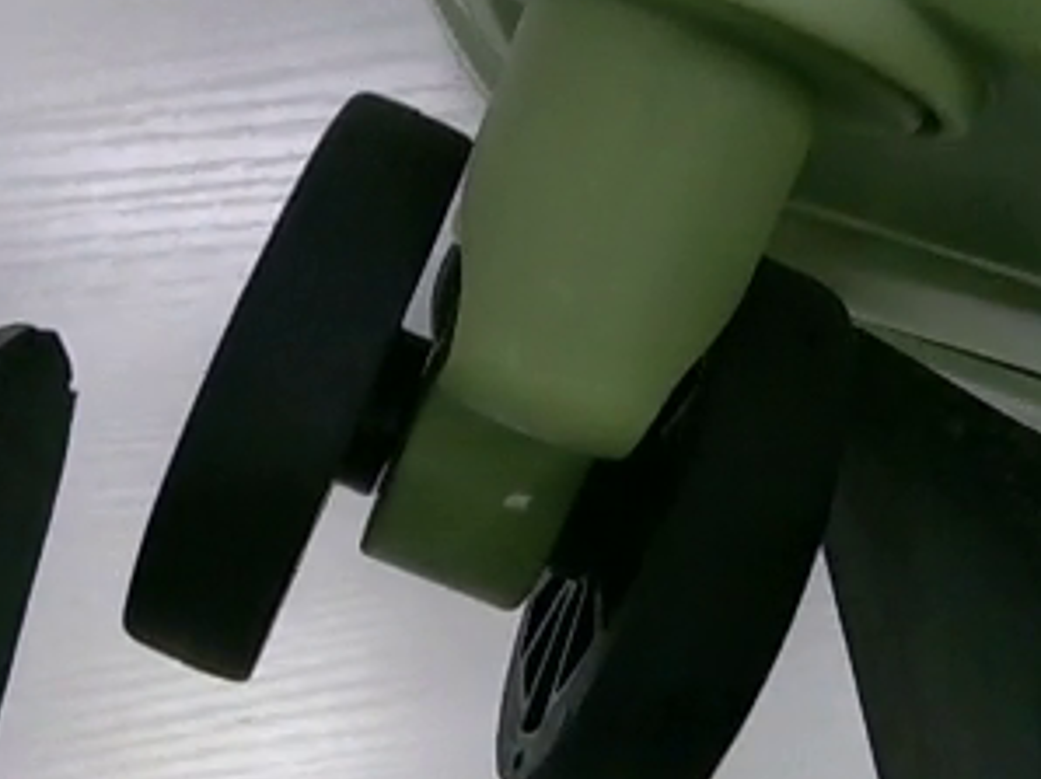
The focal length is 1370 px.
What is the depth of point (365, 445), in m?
0.12
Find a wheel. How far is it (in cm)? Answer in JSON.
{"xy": [309, 392], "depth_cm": 11.2}
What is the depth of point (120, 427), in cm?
29.7
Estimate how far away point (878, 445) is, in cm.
12.1
